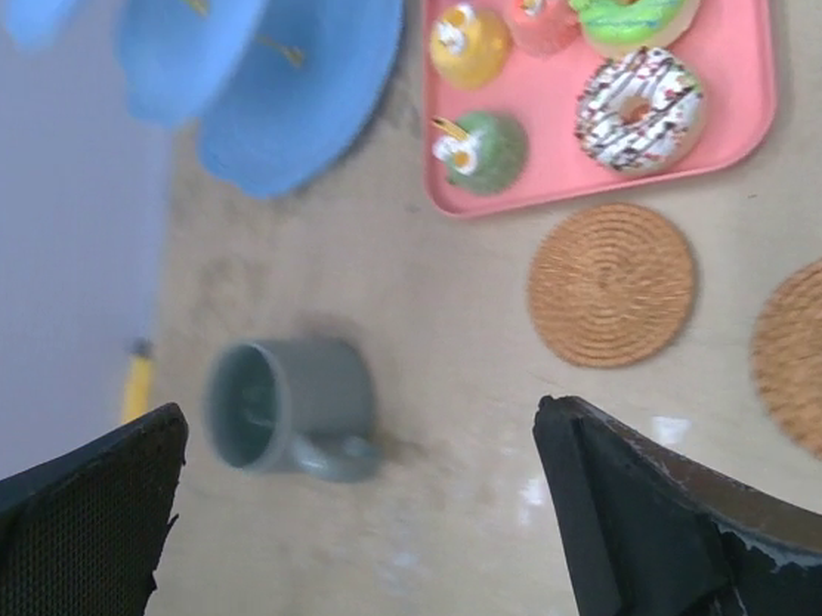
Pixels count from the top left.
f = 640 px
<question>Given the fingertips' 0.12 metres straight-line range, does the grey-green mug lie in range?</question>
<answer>No</answer>
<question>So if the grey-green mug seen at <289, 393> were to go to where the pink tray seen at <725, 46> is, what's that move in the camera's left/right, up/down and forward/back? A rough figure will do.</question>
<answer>Right by 0.25 metres, up by 0.20 metres and back by 0.06 metres</answer>
